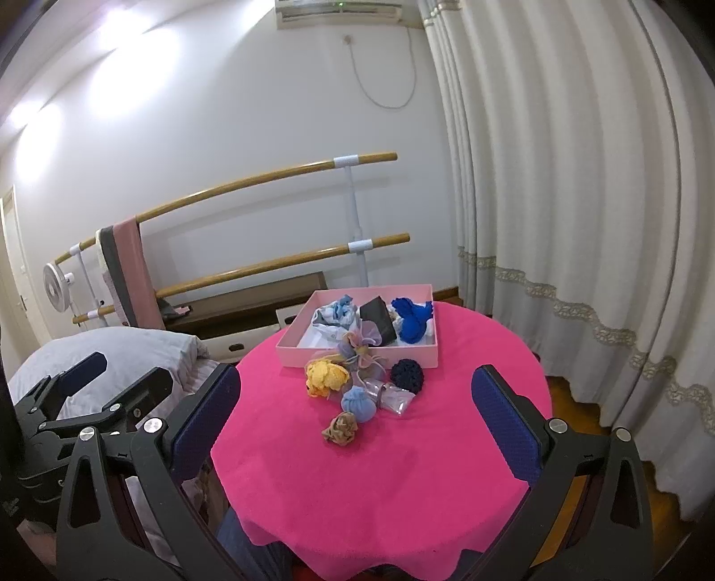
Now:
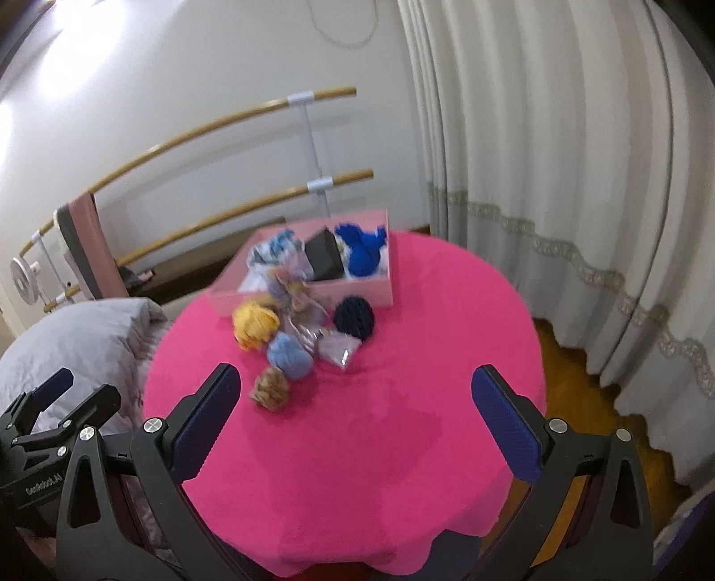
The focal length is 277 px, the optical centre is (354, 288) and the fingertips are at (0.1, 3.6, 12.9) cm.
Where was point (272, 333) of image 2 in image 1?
[344, 385]
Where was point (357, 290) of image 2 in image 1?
[410, 353]
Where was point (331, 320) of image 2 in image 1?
[388, 377]
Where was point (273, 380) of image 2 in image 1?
[348, 421]
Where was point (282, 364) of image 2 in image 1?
[355, 410]
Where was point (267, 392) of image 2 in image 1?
[341, 430]
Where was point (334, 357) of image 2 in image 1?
[393, 406]
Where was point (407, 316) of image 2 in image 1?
[449, 376]
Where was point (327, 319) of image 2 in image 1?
[385, 376]
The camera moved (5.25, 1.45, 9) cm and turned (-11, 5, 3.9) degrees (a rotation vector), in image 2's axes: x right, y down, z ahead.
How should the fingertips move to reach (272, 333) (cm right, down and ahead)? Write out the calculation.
Same point in image 1: (344, 385)
Lens distortion: small
Corrected for the turn = (344, 385) rotated by (11, -5, -3.9) degrees = (325, 330)
Shift in x = 325 - 272 = 53 px
Pixels from centre = 325 - 354 = -29 px
Depth = (focal length · move right - pixels from centre · move ahead) / shift = (277 · 5.25 - (-29) · 9) / 53 = (1454.25 - (-261)) / 53 = 1715.25 / 53 = 32.4 cm
Right of the camera ≈ -10.0 cm
Down from the camera ≈ 5.4 cm
From the fingertips = (right, down, depth) - fingertips = (-10.0, 5.4, 32.4) - (0.1, 3.6, 12.9) = (-10.1, 1.8, 19.5) cm
Is that point where the fingertips would close? no
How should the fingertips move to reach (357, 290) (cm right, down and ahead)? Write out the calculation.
Same point in image 1: (410, 353)
Lens distortion: too large to triangulate
Estimated depth ≈ 35.9 cm
Right of the camera = (x - centre x) · depth / focal length = (357 - 354) · 35.9 / 277 = 0.4 cm
Down from the camera = (y - centre y) · depth / focal length = (290 - 288) · 35.9 / 277 = 0.3 cm
From the fingertips = (right, down, depth) - fingertips = (0.4, 0.3, 35.9) - (0.1, 3.6, 12.9) = (0.3, -3.3, 23.0) cm
Is that point where the fingertips would close? no
